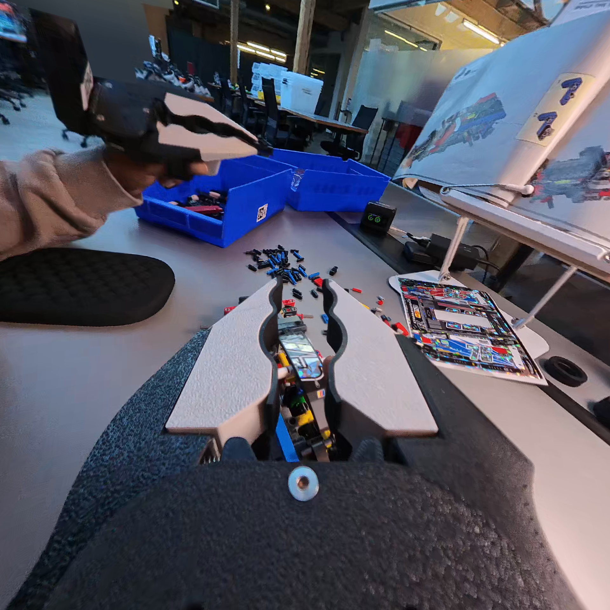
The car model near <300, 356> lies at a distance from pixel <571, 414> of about 340 mm.
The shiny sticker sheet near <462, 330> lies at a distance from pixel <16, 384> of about 499 mm.
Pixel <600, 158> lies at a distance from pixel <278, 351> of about 379 mm.
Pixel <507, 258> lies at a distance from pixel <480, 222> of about 2391 mm.
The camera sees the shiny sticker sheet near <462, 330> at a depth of 375 mm.
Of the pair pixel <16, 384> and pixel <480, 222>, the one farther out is pixel <480, 222>.
